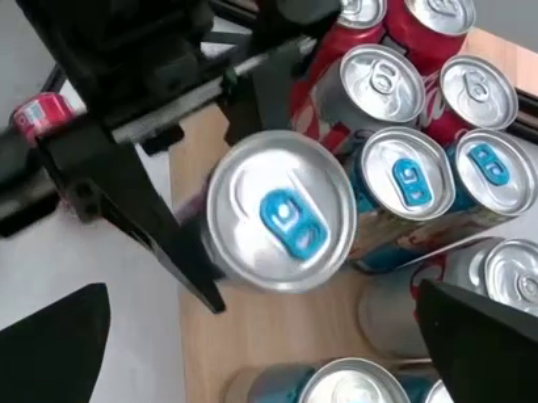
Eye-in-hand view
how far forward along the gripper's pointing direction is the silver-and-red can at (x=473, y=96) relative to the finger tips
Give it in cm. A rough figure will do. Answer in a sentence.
The remaining forward travel before the fingers are even with the silver-and-red can at (x=473, y=96) is 17 centimeters.
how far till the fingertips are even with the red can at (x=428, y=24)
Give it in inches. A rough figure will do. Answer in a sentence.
The fingertips would come level with the red can at (x=428, y=24) after a forward move of 7 inches.
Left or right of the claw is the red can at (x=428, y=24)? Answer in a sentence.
In this image, the red can at (x=428, y=24) sits on the gripper's right.
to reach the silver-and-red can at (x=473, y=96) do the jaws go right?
Yep
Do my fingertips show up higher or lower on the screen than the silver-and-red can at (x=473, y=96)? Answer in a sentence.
In the image, the fingertips appear lower than the silver-and-red can at (x=473, y=96).
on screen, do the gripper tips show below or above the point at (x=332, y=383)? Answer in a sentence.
In the frame, the gripper tips are above the point at (x=332, y=383).
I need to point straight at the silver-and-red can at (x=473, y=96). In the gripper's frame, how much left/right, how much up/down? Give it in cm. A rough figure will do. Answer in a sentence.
The sideways and vertical offset from the gripper's axis to the silver-and-red can at (x=473, y=96) is 14 centimeters right and 4 centimeters up.
